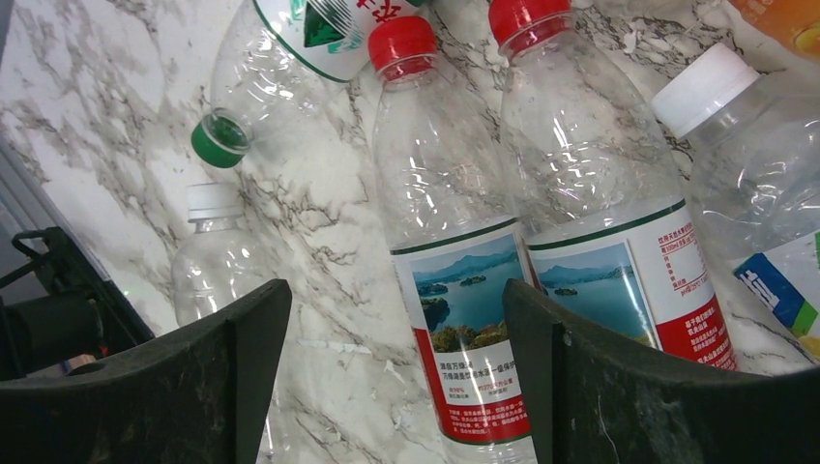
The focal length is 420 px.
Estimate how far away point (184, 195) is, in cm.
33.1
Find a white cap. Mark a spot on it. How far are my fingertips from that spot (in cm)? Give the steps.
Where the fingertips would meet: at (393, 286), depth ≈ 14.9 cm
White cap: at (718, 76), depth ≈ 13.9 cm
Ahead = object depth - fingertip depth = 13.9 - 14.9 = -1.0 cm
Right of the fingertips ≈ 11.0 cm
Down from the fingertips ≈ -7.1 cm
Straight-line distance = √(ahead² + right² + down²) = √((-1.0)² + 11.0² + (-7.1)²) = 13.1 cm
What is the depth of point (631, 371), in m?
0.067
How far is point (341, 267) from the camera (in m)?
0.276
